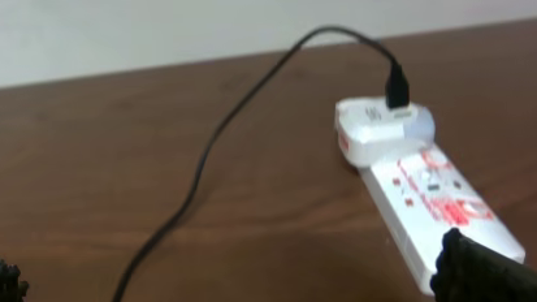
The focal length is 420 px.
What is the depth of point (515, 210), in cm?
30.6
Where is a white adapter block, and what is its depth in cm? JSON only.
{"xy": [427, 198], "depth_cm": 29.3}
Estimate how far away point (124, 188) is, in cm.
39.4
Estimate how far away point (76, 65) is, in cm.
62.1
